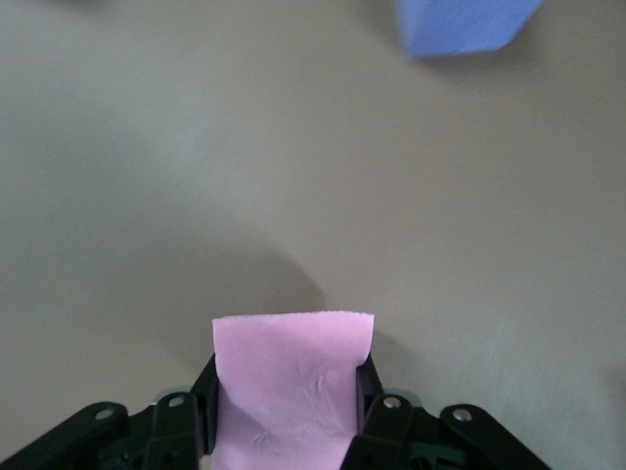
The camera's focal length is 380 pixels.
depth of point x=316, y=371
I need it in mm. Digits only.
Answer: 138
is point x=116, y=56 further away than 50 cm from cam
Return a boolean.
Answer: false
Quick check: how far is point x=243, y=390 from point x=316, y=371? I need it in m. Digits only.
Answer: 0.027
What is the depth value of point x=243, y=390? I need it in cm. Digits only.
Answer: 13.4
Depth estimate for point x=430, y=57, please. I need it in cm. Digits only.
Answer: 22.9
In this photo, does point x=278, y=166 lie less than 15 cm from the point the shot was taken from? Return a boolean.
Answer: false
